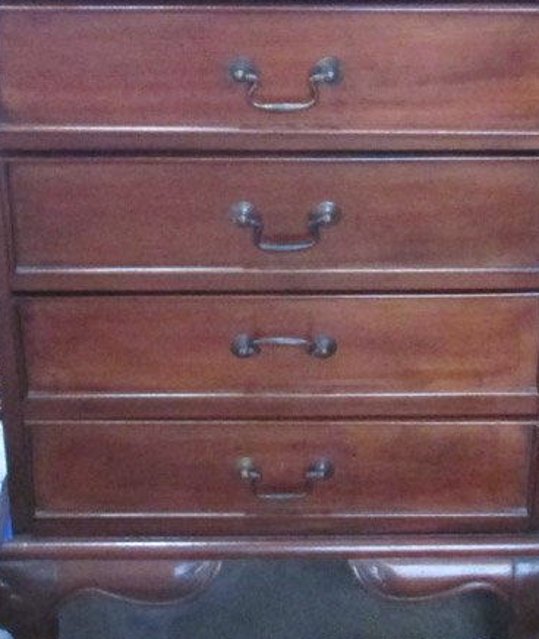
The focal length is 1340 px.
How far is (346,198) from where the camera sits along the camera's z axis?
107 centimetres

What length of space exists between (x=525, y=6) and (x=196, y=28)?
248 mm

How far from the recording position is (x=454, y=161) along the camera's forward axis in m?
1.06

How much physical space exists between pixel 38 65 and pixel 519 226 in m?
0.41

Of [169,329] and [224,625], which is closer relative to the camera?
[169,329]

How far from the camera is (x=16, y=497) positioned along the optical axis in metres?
1.21

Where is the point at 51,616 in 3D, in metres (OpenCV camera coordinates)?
(-0.20, 0.28, 1.26)

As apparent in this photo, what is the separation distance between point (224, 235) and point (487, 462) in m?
0.32

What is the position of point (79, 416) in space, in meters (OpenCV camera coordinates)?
(-0.16, 0.08, 1.17)

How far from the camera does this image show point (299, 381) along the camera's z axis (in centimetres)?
116

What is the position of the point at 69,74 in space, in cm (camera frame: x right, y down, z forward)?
(-15, -19, 102)

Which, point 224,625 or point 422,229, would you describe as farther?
point 224,625

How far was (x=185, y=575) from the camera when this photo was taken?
124 centimetres

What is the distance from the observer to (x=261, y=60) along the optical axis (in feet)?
3.33

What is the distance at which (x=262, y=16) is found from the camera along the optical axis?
1.00m

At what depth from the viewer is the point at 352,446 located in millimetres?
1192

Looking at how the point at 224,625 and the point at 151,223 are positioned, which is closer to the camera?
the point at 151,223

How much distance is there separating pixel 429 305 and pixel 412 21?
246 millimetres

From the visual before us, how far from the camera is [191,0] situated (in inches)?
39.4

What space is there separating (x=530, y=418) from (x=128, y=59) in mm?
471

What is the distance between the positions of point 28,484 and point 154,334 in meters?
0.19
